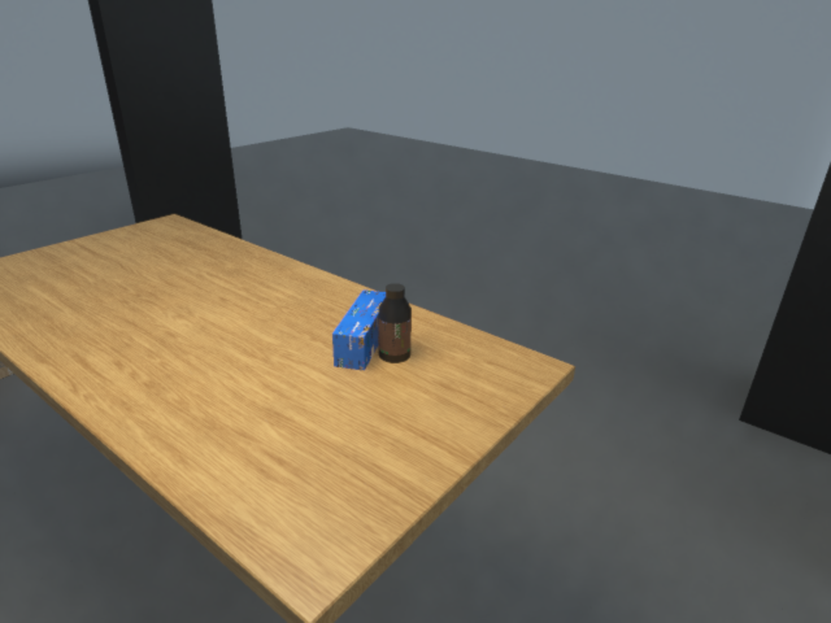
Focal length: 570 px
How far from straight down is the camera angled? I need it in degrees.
62 degrees
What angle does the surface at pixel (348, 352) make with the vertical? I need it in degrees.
0 degrees
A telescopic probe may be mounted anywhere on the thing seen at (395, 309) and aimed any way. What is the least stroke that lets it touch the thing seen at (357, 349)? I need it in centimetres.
0.7 centimeters
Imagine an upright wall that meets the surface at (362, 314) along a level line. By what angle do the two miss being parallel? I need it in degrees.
90 degrees
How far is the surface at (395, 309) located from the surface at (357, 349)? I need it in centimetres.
8.4 centimeters
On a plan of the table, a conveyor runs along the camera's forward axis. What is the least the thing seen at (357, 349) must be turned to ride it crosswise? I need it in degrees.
78 degrees
